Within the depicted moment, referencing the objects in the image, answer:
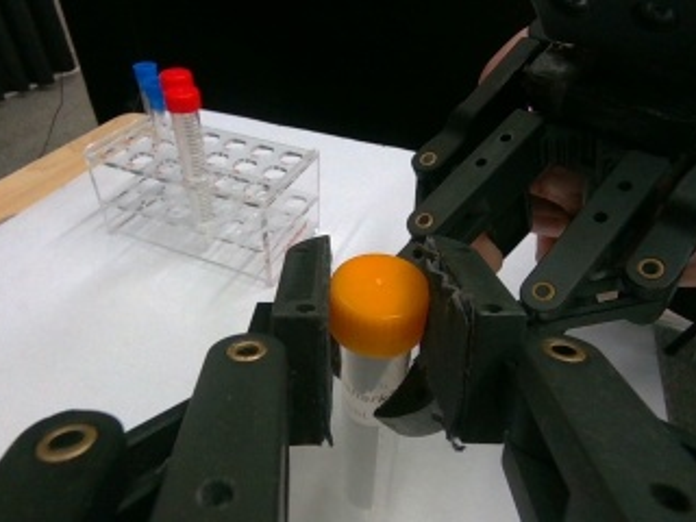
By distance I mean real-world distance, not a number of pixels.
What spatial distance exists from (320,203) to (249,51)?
787mm

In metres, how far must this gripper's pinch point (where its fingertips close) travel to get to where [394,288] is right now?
0.014

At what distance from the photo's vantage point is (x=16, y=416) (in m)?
0.253

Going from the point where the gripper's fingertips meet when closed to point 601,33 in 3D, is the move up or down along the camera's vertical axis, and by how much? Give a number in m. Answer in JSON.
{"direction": "up", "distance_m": 0.067}

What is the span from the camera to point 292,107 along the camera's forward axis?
1087 millimetres

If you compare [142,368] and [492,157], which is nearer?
[492,157]

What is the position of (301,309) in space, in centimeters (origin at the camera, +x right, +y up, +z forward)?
(-0.8, -0.8, 7.6)

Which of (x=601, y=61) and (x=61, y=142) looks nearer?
(x=601, y=61)

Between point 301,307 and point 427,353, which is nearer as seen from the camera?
point 301,307

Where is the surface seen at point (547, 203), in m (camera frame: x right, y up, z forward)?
(0.072, 0.021, 0.174)

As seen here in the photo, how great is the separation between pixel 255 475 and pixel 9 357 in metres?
0.310

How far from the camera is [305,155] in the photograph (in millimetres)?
345

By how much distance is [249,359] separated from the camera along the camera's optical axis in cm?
6.7

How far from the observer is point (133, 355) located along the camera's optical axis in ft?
0.946

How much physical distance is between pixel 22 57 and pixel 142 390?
246.7 centimetres

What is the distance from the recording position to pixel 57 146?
1779mm

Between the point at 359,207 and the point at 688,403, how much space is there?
0.971 meters

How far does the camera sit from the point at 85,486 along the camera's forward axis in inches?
1.91

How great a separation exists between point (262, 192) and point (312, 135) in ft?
0.769

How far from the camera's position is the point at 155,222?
389 mm

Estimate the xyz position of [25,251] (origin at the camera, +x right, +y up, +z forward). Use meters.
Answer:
(-0.252, 0.008, 0.358)

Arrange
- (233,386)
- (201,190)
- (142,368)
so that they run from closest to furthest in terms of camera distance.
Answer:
1. (233,386)
2. (142,368)
3. (201,190)

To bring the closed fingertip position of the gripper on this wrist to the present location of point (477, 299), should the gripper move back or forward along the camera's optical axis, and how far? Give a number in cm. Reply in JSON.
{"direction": "back", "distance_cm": 3.7}

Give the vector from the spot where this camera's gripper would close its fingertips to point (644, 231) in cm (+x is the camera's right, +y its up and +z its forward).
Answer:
(6.5, 1.5, 0.1)

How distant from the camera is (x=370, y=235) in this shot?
0.391 metres

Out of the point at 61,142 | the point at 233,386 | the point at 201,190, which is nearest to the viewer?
the point at 233,386

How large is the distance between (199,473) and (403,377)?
70 mm
